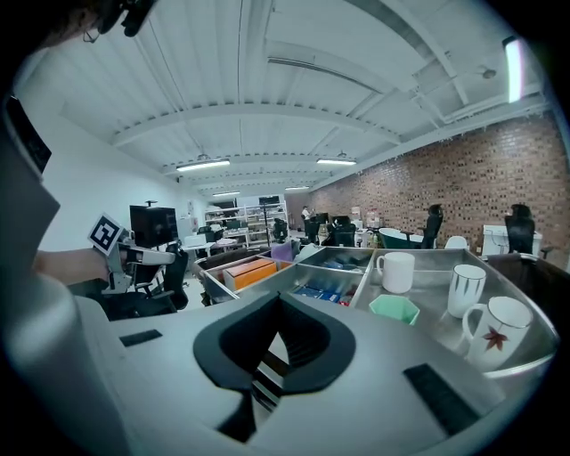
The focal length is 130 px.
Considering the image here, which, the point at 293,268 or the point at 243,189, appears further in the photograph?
the point at 243,189

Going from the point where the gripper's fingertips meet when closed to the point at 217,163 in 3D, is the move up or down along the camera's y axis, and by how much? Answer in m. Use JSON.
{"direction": "up", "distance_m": 1.343}

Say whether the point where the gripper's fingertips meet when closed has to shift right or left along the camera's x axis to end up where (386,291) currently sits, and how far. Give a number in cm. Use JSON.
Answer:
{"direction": "right", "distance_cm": 29.2}

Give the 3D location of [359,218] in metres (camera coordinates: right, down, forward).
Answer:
(2.488, -0.242, 3.969)

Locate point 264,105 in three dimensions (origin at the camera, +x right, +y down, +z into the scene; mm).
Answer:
(-255, -1742, 1552)

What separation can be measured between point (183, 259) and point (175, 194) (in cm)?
309.3

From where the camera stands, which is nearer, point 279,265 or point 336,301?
point 336,301

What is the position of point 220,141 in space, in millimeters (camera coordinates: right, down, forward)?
(-1242, -1726, 2332)

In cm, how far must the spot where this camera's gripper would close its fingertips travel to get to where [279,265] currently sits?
37.0

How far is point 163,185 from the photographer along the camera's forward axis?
2765mm

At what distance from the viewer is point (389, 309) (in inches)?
5.74

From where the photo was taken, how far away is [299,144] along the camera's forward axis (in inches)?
113.88

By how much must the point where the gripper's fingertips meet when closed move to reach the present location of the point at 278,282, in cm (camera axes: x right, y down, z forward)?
(-0.2, 10.3, 24.7)

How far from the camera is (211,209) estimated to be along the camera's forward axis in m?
4.396

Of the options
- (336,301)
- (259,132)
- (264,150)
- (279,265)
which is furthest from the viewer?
(264,150)

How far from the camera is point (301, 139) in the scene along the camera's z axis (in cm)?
265.1

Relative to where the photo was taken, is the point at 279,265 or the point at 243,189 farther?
the point at 243,189

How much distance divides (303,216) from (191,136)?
4603 mm

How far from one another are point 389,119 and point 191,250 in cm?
542.8

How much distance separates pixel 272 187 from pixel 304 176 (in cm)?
120.6

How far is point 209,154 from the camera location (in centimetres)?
275.1

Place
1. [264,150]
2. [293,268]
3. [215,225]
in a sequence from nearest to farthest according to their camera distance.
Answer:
[293,268]
[264,150]
[215,225]

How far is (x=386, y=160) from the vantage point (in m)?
2.787

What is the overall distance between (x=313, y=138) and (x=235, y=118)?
1.676 meters

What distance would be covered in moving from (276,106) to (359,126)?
5.069ft

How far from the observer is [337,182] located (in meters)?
4.770

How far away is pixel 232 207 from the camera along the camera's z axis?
4662 mm
